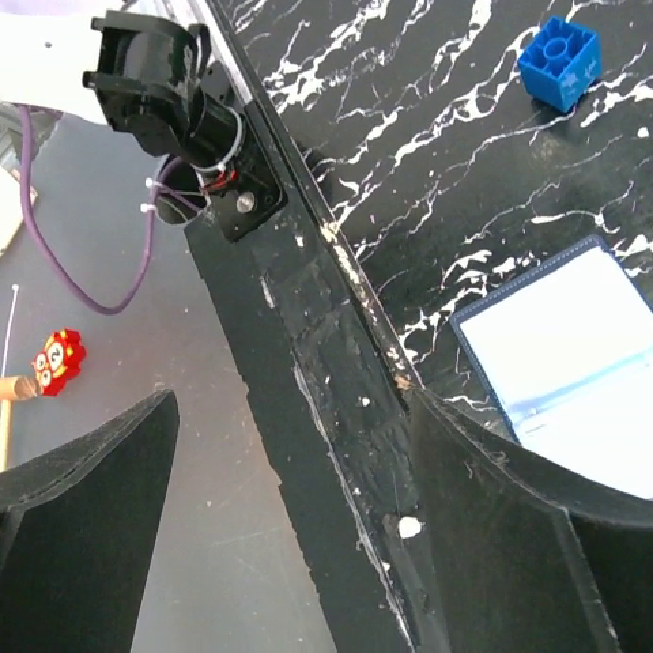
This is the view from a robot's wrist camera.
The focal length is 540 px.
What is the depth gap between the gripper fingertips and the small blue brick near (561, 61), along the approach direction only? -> 250 millimeters.
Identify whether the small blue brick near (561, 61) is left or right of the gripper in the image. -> Right.
